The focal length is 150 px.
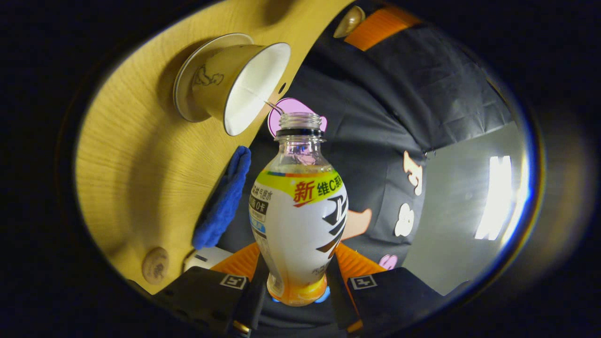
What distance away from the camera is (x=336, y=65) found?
58.2 centimetres

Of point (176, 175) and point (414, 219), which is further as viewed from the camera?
point (414, 219)

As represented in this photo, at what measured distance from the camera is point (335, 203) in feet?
0.240

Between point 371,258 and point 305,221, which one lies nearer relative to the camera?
point 305,221

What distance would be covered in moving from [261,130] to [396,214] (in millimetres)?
899

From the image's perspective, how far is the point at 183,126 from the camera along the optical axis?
0.117 m

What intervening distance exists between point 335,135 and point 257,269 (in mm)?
677

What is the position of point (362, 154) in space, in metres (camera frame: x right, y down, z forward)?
(0.316, -0.105, 0.724)

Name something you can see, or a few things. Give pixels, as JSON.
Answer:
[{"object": "uncapped water bottle", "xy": [298, 216]}, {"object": "box", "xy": [206, 258]}, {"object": "towel", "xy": [223, 202]}, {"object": "teacup", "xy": [239, 84]}, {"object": "coaster", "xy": [155, 265]}]

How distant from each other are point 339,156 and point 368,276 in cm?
65.1

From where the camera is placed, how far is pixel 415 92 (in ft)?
2.161

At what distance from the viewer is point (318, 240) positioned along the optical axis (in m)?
0.071

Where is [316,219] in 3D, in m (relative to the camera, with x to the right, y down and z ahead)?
(0.007, 0.025, 0.068)

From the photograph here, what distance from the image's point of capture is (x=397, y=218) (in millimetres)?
753

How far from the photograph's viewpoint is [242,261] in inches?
3.43

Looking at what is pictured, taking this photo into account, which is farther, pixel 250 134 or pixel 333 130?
pixel 333 130

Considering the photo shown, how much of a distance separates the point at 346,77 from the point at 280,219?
85.4 cm

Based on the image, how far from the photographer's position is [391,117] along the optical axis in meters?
0.728
